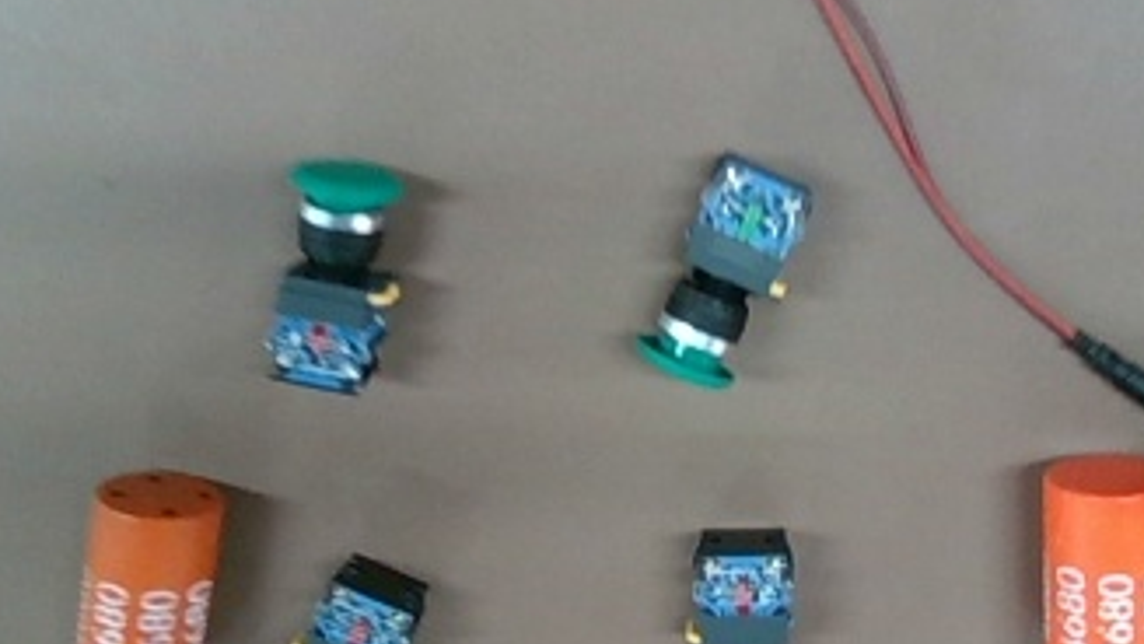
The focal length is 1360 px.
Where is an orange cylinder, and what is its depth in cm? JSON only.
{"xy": [159, 519], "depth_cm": 48.9}
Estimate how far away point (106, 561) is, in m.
0.492
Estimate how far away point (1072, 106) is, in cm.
47.6
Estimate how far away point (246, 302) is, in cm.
50.9
